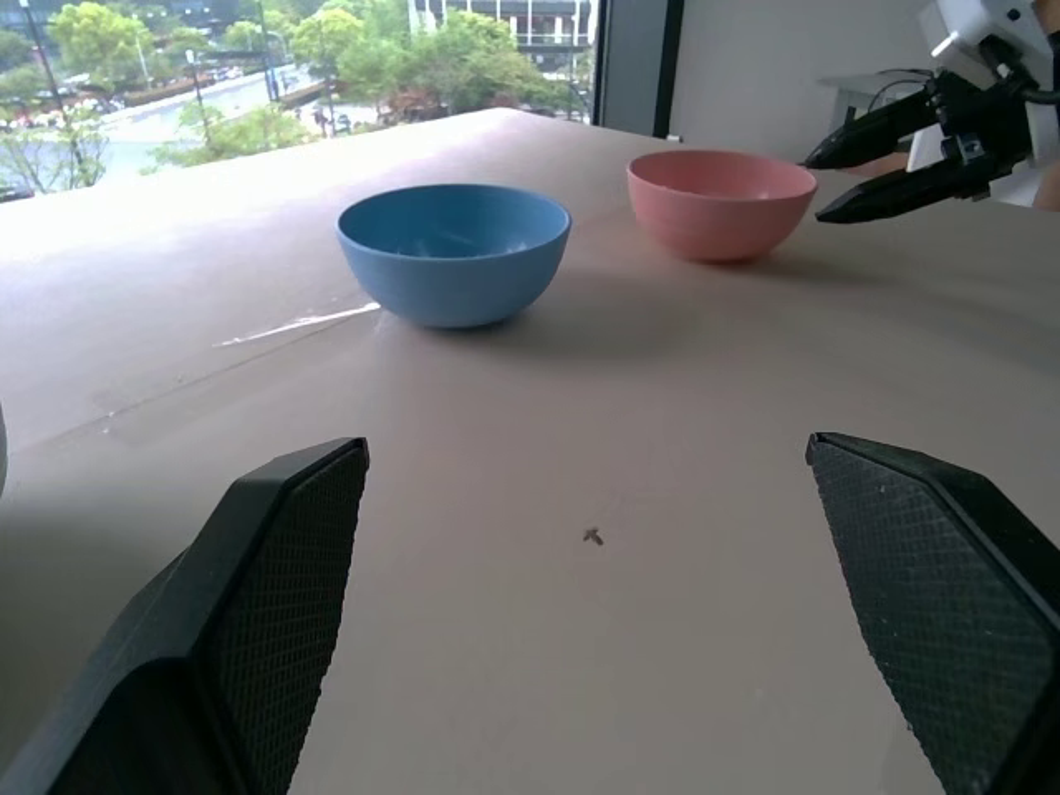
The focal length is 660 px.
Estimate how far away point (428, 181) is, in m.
0.640
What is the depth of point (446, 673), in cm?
19.4
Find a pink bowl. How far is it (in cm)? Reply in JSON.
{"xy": [713, 206], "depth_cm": 40.8}
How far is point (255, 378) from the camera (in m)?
0.336
